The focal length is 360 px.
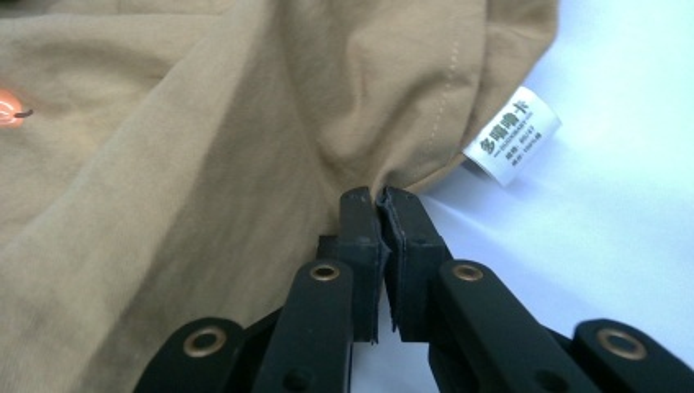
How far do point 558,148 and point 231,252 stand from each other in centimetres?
11.2

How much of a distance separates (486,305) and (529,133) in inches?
2.46

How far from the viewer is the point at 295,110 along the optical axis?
108 mm

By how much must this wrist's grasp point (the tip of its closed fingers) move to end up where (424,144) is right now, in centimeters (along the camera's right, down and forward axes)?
(1.3, -2.1, -1.1)

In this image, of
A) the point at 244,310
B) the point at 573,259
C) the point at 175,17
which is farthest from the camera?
the point at 175,17

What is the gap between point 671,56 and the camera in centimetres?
13.5

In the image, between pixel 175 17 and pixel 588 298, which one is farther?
pixel 175 17

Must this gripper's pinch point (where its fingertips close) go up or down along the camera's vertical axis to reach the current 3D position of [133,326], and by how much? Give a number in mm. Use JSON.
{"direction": "down", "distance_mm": 26}

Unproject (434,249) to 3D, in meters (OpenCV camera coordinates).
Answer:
(0.019, 0.012, 0.077)

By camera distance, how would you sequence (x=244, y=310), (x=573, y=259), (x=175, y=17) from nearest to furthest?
1. (x=244, y=310)
2. (x=573, y=259)
3. (x=175, y=17)

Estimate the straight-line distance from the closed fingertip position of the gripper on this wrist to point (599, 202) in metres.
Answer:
0.077

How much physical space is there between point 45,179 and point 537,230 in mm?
161

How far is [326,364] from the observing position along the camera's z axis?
0.169 ft

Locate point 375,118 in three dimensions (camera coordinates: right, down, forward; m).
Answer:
(0.008, -0.022, 0.103)

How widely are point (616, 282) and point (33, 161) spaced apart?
19.1 centimetres

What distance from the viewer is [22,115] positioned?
0.397 ft

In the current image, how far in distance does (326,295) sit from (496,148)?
69mm

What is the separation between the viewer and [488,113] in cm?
10.9

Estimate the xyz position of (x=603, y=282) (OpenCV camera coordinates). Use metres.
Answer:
(0.082, 0.028, 0.113)

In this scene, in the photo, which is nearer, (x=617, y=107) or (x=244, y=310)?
(x=244, y=310)

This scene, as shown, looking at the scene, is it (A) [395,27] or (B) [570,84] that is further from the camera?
(B) [570,84]

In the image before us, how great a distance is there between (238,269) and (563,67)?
13.8cm

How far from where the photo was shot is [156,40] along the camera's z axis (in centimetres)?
13.5

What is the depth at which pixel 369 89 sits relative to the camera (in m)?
0.105

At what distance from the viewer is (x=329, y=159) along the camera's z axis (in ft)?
0.363

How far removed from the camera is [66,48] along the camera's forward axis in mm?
130

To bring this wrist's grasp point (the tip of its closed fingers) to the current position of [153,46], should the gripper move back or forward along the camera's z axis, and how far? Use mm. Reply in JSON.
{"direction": "forward", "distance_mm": 22}
